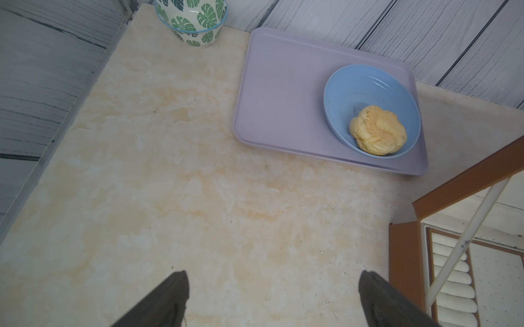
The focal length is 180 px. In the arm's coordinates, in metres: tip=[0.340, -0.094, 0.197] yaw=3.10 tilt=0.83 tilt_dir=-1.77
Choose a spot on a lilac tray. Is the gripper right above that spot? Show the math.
Lilac tray: at (281, 121)
Where the gripper would land: (246, 255)
Error right in the picture ≈ 0.056 m
Error up in the picture ≈ 0.213 m
Picture right, in the arm's axes = (cos(yaw), sin(yaw)) = (cos(3.10), sin(3.10)) = (-0.999, 0.042)
Picture up, in the arm's axes = (-sin(yaw), cos(yaw)) = (-0.042, -0.999)
Move = error right × picture right + error up × picture up = 0.056 × (-0.999, 0.042) + 0.213 × (-0.042, -0.999) = (-0.065, -0.210) m
Target = tip + move = (0.340, -0.094) + (-0.065, -0.210) = (0.275, -0.304) m
Length of the move = √((-0.065)² + (-0.210)²) = 0.220 m
Lined up (within 0.02 m)? 0.220 ≥ 0.02, so no
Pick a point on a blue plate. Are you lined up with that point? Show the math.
Blue plate: at (359, 86)
Where the gripper would land: (246, 255)
Error right in the picture ≈ 0.224 m
Error up in the picture ≈ 0.304 m
Picture right, in the arm's axes = (cos(yaw), sin(yaw)) = (cos(3.10), sin(3.10)) = (-0.999, 0.042)
Picture up, in the arm's axes = (-sin(yaw), cos(yaw)) = (-0.042, -0.999)
Move = error right × picture right + error up × picture up = 0.224 × (-0.999, 0.042) + 0.304 × (-0.042, -0.999) = (-0.237, -0.294) m
Target = tip + move = (0.340, -0.094) + (-0.237, -0.294) = (0.103, -0.388) m
Length of the move = √((-0.237)² + (-0.294)²) = 0.378 m
Lined up (within 0.02 m)? 0.378 ≥ 0.02, so no
